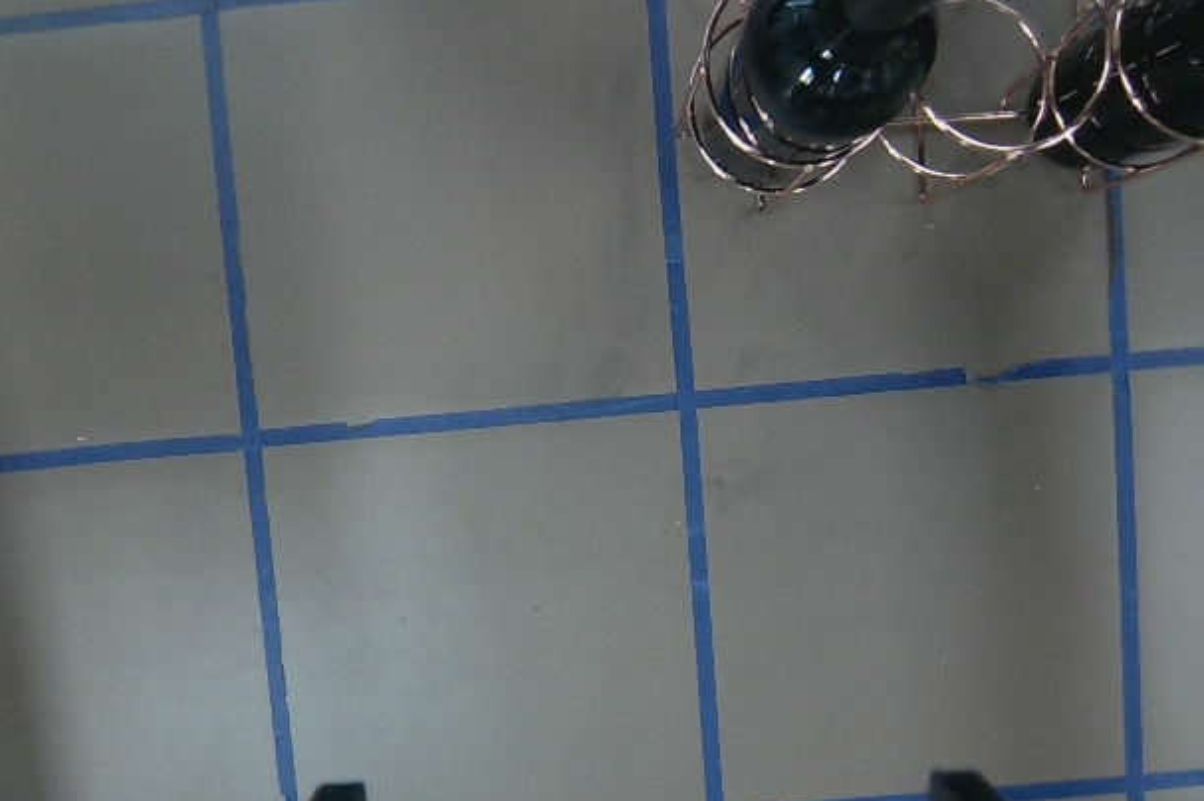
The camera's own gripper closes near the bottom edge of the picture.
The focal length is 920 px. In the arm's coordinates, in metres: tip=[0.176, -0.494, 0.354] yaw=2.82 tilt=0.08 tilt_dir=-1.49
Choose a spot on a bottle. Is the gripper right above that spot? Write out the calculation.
Bottle: at (1161, 30)
Going straight down, the gripper lands at: (617, 548)
Gap right in the image ≈ 0.220 m
Gap up in the image ≈ 0.223 m
Image right, in the arm's axes = (cos(yaw), sin(yaw)) = (cos(2.82), sin(2.82)) = (-0.949, 0.316)
Image up, in the arm's axes = (-sin(yaw), cos(yaw)) = (-0.316, -0.949)
Move = gap right * image right + gap up * image up = 0.220 * (-0.949, 0.316) + 0.223 * (-0.316, -0.949) = (-0.279, -0.142) m
Target = tip + move = (0.176, -0.494) + (-0.279, -0.142) = (-0.103, -0.636) m
Distance to move = sqrt((-0.279)^2 + (-0.142)^2) = 0.313 m
Lined up (within 0.02 m)? 0.313 >= 0.02, so no
